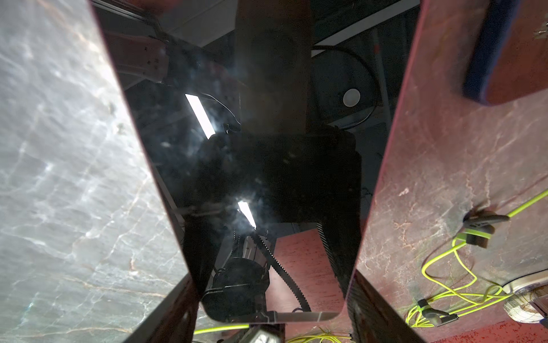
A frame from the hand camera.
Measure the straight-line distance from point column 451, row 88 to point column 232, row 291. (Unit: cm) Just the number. 12.5
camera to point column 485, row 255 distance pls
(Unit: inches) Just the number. 7.3
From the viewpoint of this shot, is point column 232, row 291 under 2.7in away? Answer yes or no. No.
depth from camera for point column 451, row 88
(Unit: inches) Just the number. 3.0
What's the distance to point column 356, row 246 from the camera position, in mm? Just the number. 79
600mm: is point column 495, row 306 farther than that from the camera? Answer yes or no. No.
